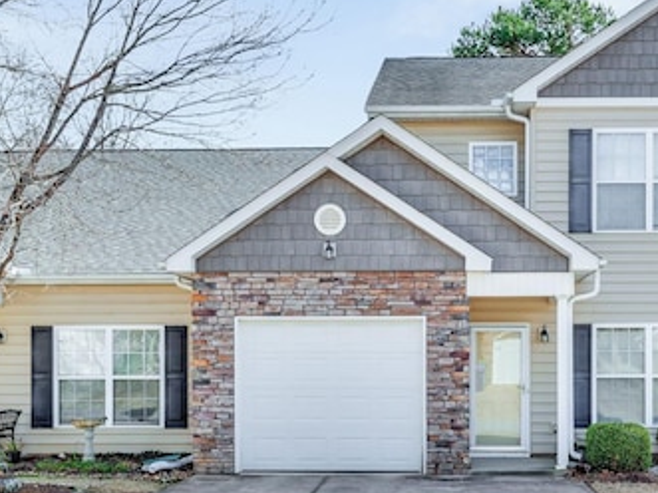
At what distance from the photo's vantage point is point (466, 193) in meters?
13.0

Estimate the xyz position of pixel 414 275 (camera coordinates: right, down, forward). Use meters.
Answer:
(1.20, 0.40, 12.63)

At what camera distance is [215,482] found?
12.1 m

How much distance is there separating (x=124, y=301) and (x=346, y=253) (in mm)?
4336

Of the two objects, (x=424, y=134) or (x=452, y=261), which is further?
(x=424, y=134)

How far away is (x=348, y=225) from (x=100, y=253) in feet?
15.8

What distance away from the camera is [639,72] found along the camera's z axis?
1403cm

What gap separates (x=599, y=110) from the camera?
14.1m

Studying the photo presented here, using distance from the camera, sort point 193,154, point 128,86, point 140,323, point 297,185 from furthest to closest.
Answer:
point 193,154, point 140,323, point 297,185, point 128,86

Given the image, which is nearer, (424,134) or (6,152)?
(6,152)

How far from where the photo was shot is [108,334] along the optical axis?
15.2 meters

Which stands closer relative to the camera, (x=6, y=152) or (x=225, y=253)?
(x=6, y=152)

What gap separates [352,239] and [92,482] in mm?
4816

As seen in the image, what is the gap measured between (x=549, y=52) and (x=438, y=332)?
90.0ft

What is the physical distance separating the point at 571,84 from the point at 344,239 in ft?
15.0

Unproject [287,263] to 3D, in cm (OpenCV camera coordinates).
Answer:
(-58, 24, 1287)

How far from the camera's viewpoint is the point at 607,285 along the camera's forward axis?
551 inches

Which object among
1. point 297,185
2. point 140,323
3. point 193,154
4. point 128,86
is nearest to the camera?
point 128,86

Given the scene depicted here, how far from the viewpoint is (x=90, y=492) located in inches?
453

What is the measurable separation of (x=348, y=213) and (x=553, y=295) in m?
3.13

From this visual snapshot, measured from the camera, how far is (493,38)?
37.1 m

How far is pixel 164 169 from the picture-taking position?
59.0 ft

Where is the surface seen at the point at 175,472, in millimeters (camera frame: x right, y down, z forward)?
(-2164, 3215, 13041)
